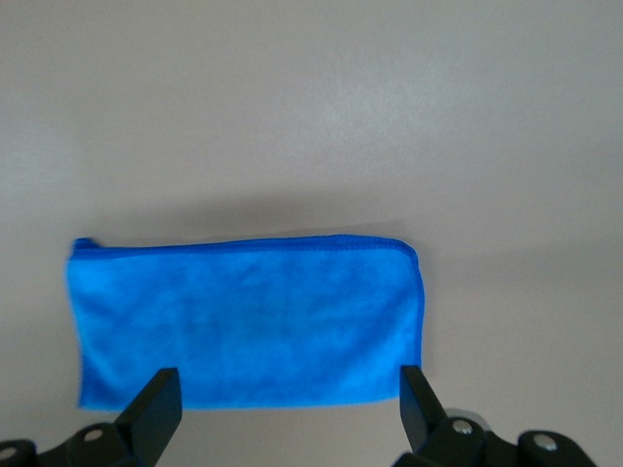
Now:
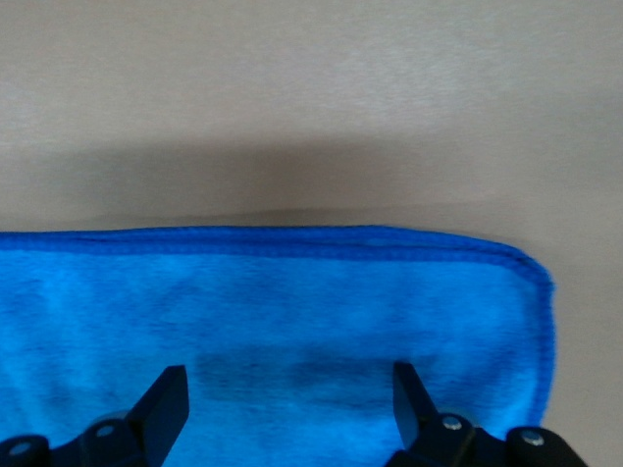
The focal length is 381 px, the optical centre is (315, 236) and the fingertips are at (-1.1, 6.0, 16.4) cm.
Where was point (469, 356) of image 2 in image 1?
[388, 294]
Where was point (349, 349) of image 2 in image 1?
[331, 294]
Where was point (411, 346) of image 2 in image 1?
[360, 290]
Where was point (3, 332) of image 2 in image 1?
[166, 294]
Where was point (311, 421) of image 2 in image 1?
[315, 330]
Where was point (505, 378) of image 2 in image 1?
[404, 302]
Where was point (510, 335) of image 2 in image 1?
[405, 282]
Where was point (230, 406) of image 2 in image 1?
[276, 326]
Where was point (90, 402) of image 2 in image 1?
[205, 330]
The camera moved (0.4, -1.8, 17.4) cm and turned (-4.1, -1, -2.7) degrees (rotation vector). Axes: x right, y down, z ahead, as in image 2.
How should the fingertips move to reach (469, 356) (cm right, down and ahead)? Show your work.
In image 1: (388, 294)
Lens distortion: small
Without the rotation = (388, 294) rotated by (4.1, 1, 2.7) degrees = (392, 270)
Shift in y = 270 - 356 = -86 px
Pixels from centre = 270 - 236 = 34 px
Depth = (focal length * move down - pixels from centre * move ahead) / shift = (381 * (-1.8) - 34 * 17.4) / (-86) = (-685.8 - 591.6) / (-86) = -1277.4 / (-86) = 14.9 cm
Right of the camera = (x - centre x) * depth / focal length = (469 - 315) * 14.9 / 381 = 6.0 cm
Down from the camera = (y - centre y) * depth / focal length = (356 - 236) * 14.9 / 381 = 4.7 cm
Offset = (right, down, depth) - fingertips = (6.0, 4.7, 14.9) - (-1.1, 6.0, 16.4) = (7.1, -1.3, -1.5) cm
Between the fingers? no
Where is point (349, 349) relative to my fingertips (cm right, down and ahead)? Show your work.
In image 1: (331, 294)
Lens distortion: small
Without the rotation = (331, 294) rotated by (4.1, 1, 2.7) degrees = (335, 267)
Shift in y = 267 - 349 = -82 px
Pixels from centre = 267 - 236 = 31 px
Depth = (focal length * move down - pixels from centre * move ahead) / shift = (381 * (-1.8) - 31 * 17.4) / (-82) = (-685.8 - 539.4) / (-82) = -1225.2 / (-82) = 14.9 cm
Right of the camera = (x - centre x) * depth / focal length = (349 - 315) * 14.9 / 381 = 1.3 cm
Down from the camera = (y - centre y) * depth / focal length = (349 - 236) * 14.9 / 381 = 4.4 cm
Offset = (right, down, depth) - fingertips = (1.3, 4.4, 14.9) - (-1.1, 6.0, 16.4) = (2.4, -1.6, -1.5) cm
Between the fingers? maybe
